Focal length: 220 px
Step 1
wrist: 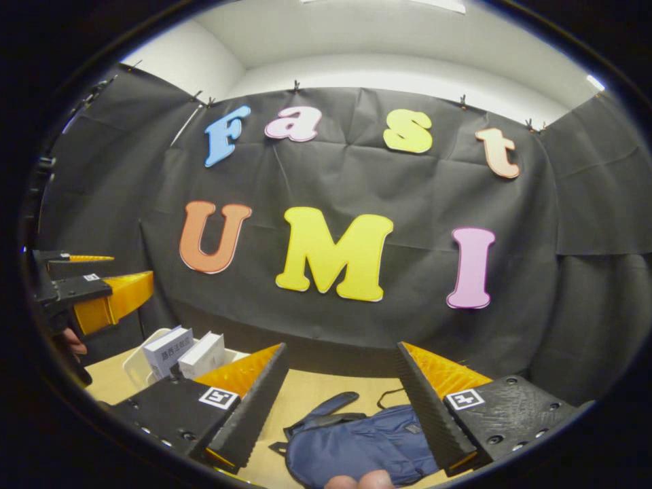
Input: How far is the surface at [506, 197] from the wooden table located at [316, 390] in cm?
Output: 103.3
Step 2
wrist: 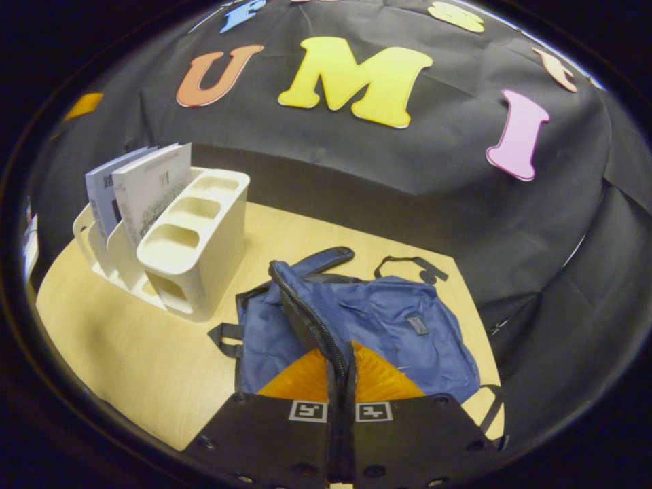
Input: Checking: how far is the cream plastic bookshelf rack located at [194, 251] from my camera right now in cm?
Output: 25.0
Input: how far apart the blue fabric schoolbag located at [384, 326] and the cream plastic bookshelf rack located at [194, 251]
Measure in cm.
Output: 32.5
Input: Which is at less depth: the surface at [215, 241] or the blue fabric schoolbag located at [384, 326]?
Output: surface at [215, 241]
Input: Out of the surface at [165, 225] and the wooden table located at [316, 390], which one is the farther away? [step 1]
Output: surface at [165, 225]
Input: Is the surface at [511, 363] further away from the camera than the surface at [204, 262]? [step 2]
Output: yes
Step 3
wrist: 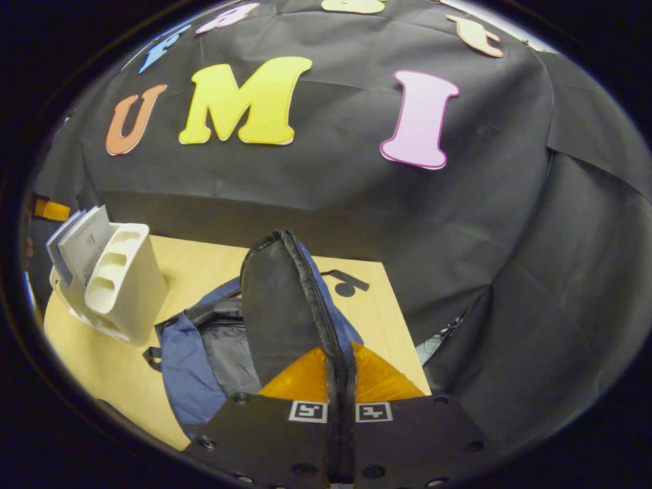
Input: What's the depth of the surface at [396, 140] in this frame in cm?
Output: 45.4
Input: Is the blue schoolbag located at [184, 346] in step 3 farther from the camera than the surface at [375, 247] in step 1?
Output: no
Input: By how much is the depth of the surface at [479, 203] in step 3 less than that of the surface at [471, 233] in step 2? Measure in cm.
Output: 9.4
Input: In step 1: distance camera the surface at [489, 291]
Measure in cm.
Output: 57.9
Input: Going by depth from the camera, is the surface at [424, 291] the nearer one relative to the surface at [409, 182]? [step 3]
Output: no
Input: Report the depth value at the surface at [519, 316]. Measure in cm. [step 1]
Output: 53.4
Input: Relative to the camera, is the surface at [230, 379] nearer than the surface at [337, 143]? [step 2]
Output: yes
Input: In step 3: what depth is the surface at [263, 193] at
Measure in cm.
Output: 58.6
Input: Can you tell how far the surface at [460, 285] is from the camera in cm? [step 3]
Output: 67.7
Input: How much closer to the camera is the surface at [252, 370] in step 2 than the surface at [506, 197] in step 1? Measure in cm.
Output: 35.5
